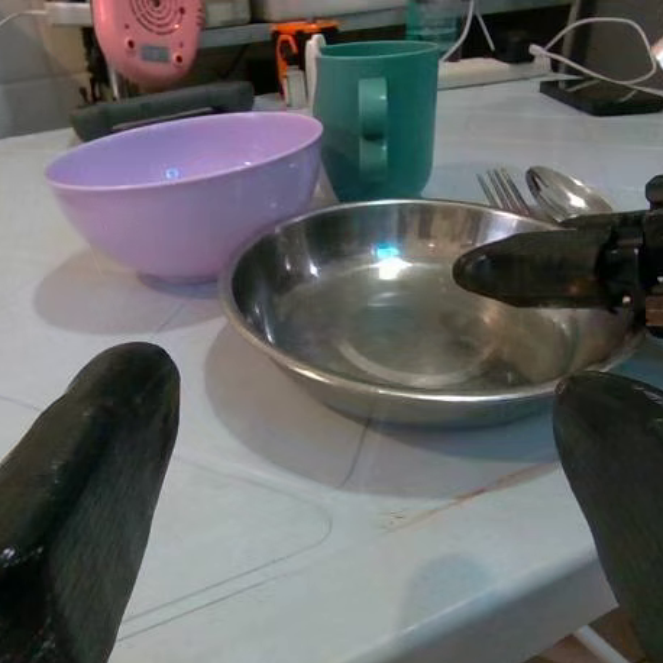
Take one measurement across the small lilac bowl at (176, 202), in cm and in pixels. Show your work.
Physical size ≈ 12.0 cm
Endpoints: (71, 221), (316, 177)
Apparent size = √((316 - 71)² + (221 - 177)²) = 249 px
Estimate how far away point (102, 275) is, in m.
0.332
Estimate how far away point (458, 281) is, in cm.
25.3
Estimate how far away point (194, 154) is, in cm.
36.3
